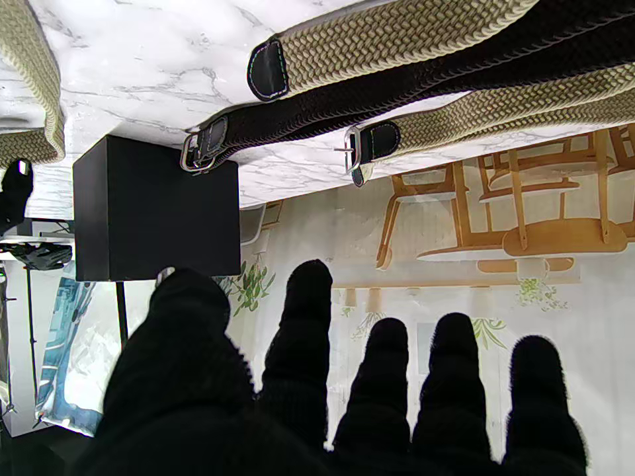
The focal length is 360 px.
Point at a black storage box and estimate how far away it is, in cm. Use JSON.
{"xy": [155, 212], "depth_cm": 38.4}
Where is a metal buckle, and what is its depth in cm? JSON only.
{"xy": [187, 143], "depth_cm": 36.2}
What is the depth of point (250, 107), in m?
0.30
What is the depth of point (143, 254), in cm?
37.5
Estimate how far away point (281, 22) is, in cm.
20.4
